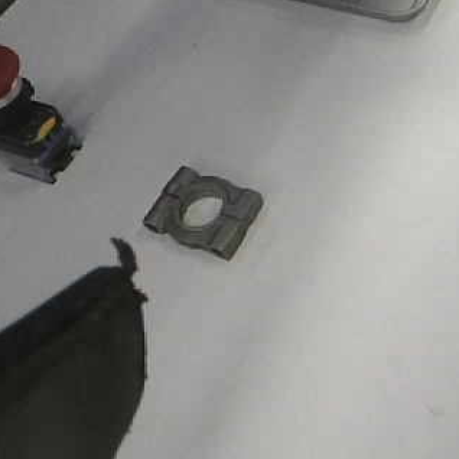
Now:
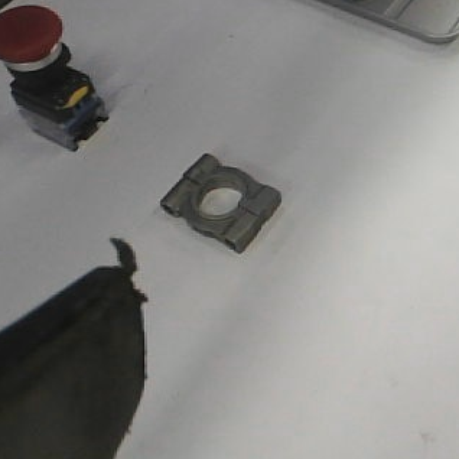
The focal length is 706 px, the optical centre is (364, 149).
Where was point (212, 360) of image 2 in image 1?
[214, 370]
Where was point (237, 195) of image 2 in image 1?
[218, 203]
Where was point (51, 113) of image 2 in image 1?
[22, 149]
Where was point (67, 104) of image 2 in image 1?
[36, 138]
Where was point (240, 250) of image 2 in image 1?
[228, 257]
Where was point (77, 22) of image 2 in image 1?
[38, 55]
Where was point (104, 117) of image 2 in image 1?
[78, 146]
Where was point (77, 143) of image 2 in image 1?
[54, 176]
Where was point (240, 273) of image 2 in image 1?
[230, 278]
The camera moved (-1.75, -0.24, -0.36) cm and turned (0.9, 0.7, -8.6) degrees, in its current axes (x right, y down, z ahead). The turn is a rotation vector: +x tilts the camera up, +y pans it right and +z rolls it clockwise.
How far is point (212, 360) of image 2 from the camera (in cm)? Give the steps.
Same point in image 1: (214, 370)
Lens distortion: small
With the camera's turn undone = (214, 370) rotated by (-0.9, -0.7, 8.6) degrees = (172, 357)
Parallax in x = 172 - 212 = -40 px
Pixels from centre = 172 - 364 = -192 px
Depth = (focal length * move right - pixels from centre * move ahead) / parallax = (706 * (-1.75) - (-192) * (-0.36)) / (-40) = (-1235.5 - 69.12) / (-40) = -1304.62 / (-40) = 32.6 cm
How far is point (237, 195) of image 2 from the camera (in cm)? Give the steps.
Same point in image 1: (218, 203)
Lens distortion: small
With the camera's turn undone = (218, 203) rotated by (-0.9, -0.7, 8.6) degrees = (202, 191)
Parallax in x = 202 - 237 = -35 px
Pixels from centre = 202 - 364 = -162 px
Depth = (focal length * move right - pixels from centre * move ahead) / parallax = (706 * (-1.75) - (-162) * (-0.36)) / (-35) = (-1235.5 - 58.32) / (-35) = -1293.82 / (-35) = 37.0 cm
